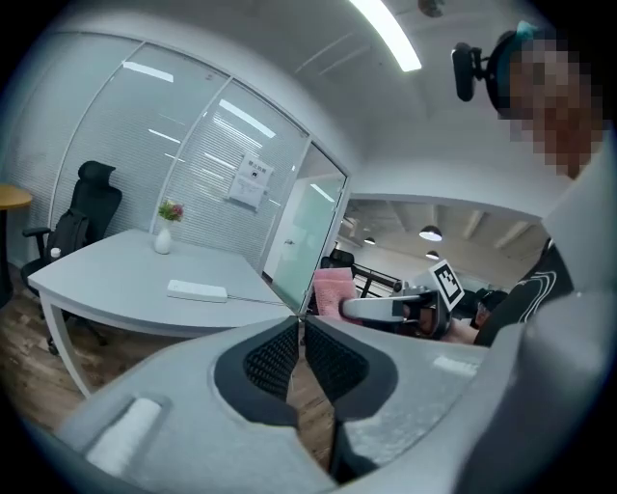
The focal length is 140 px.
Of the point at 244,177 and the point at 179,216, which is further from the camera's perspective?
the point at 244,177

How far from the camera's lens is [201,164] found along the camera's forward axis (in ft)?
3.345

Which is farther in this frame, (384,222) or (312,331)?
(384,222)

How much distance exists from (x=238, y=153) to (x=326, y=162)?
135.3 centimetres

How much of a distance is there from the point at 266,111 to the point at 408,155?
7.049ft

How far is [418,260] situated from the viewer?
4.097 meters

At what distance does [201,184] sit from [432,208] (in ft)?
16.007

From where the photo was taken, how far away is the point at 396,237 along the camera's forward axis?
467.4 cm

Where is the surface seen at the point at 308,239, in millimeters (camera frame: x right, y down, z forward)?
(37, -70, 2477)

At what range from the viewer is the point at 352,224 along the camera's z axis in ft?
16.857

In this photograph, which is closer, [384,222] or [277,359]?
[277,359]

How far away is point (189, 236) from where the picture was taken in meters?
1.076

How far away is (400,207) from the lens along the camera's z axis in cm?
382.4

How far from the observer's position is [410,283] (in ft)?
0.671

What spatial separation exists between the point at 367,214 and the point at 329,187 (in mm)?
3059

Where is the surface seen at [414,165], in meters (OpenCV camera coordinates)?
(1.617, -1.184, 1.747)

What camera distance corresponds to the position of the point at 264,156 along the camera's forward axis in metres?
1.370

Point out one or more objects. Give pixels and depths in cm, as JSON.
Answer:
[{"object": "power strip", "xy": [198, 290], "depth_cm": 47.1}]
